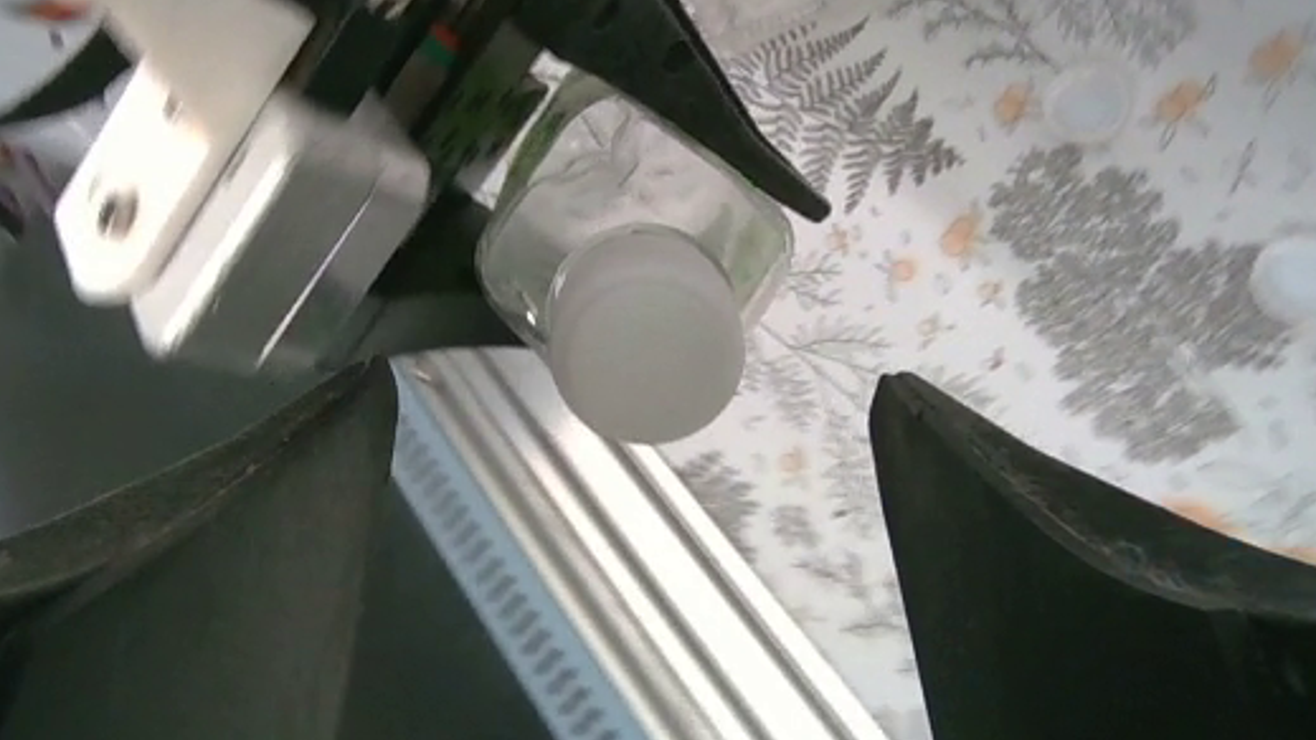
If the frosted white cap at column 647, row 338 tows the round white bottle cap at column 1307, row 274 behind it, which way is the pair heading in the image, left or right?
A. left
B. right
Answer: A
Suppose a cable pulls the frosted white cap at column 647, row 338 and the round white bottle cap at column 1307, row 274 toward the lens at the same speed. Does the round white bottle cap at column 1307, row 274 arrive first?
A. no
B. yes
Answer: A
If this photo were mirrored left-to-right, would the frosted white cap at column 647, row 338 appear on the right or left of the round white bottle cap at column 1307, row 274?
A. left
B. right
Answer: B
